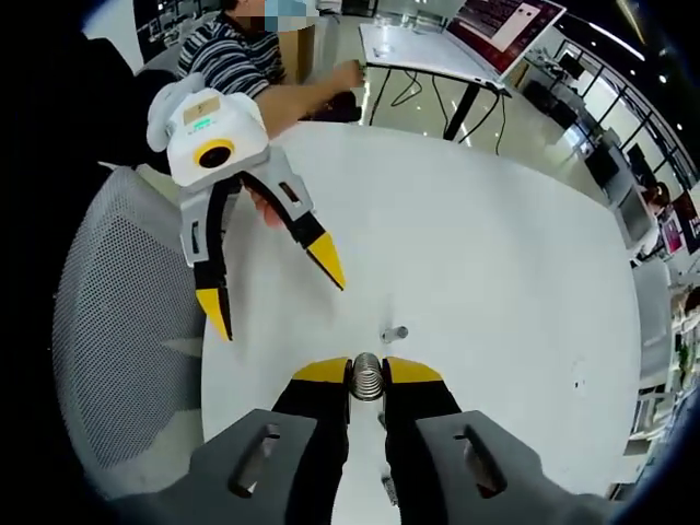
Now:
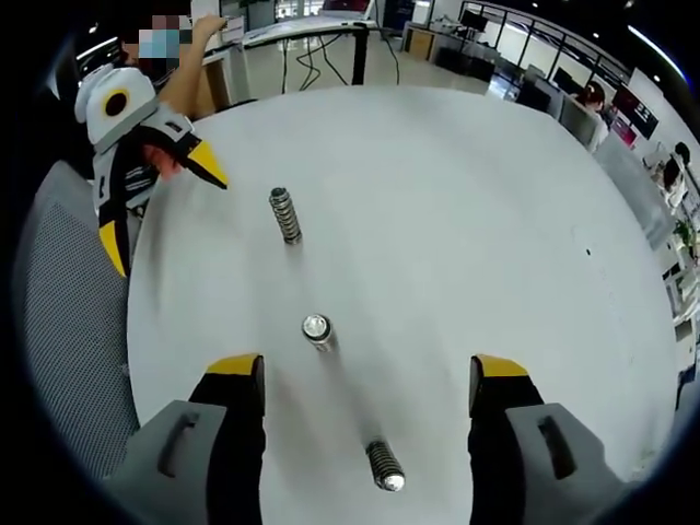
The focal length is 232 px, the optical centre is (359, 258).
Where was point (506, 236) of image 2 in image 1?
[521, 365]
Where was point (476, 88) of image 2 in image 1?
[552, 131]
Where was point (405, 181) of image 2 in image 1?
[473, 300]
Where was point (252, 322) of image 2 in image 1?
hidden
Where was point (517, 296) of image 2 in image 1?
[504, 411]
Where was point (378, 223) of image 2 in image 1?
[442, 340]
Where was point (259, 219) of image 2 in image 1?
[351, 306]
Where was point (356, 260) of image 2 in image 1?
hidden
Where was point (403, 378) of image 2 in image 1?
hidden
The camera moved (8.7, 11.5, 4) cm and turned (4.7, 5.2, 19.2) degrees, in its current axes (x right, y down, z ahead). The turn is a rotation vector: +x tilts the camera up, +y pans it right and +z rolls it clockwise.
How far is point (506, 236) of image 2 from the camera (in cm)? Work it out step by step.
In image 1: (521, 365)
Lens distortion: too large to triangulate
Depth ≈ 21.6 cm
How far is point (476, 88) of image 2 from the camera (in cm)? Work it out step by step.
In image 1: (552, 131)
Lens distortion: too large to triangulate
Depth ≈ 277.6 cm
